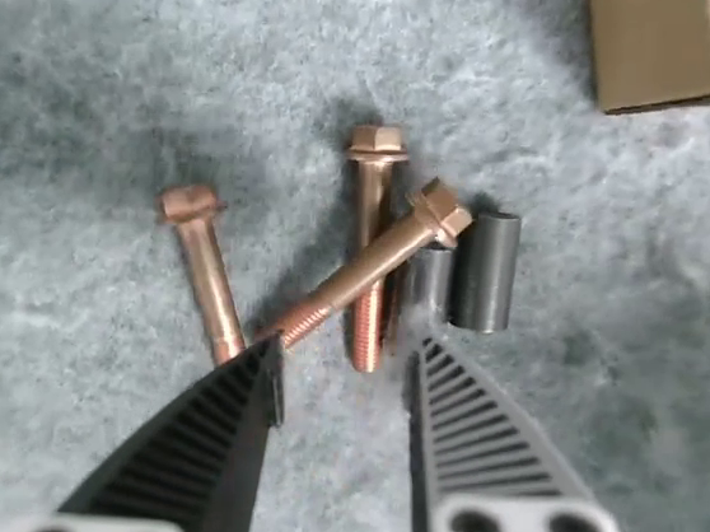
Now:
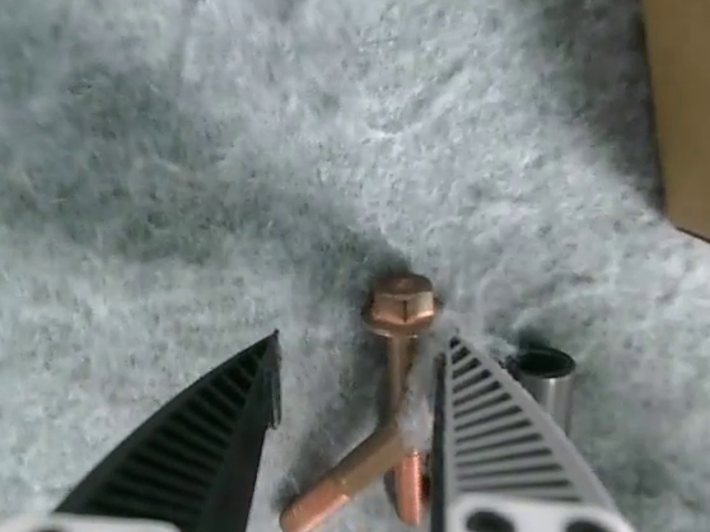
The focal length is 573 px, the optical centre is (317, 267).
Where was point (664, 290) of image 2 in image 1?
[595, 171]
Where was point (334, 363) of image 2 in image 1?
[313, 206]
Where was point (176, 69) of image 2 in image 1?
out of view
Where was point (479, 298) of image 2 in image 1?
[443, 157]
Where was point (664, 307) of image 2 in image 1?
[594, 186]
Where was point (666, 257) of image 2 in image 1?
[597, 141]
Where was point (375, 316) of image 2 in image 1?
[351, 147]
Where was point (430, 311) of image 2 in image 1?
[398, 146]
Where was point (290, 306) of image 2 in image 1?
[282, 145]
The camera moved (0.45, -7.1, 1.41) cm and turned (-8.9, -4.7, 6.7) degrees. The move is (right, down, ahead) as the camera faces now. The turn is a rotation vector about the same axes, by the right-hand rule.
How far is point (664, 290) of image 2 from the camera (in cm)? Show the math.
Same point in image 1: (595, 171)
Lens distortion: small
Corrected for the turn = (595, 171) rotated by (8.9, 4.7, -6.7) degrees = (650, 31)
Shift in y = 31 − 290 = -259 px
Pixels from centre = 31 − 267 = -236 px
Depth = (focal length × move down − pixels from centre × move ahead) ÷ shift = (573 × (-7.1) − (-236) × 1.41) ÷ (-259) = (-4068.3 − (-332.76)) ÷ (-259) = -3735.54 ÷ (-259) = 14.4 cm
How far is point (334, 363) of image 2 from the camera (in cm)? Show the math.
Same point in image 1: (313, 206)
Lens distortion: small
Corrected for the turn = (313, 206) rotated by (8.9, 4.7, -6.7) degrees = (348, 112)
Shift in y = 112 − 363 = -251 px
Pixels from centre = 112 − 267 = -155 px
Depth = (focal length × move down − pixels from centre × move ahead) ÷ shift = (573 × (-7.1) − (-155) × 1.41) ÷ (-251) = (-4068.3 − (-218.55)) ÷ (-251) = -3849.75 ÷ (-251) = 15.3 cm
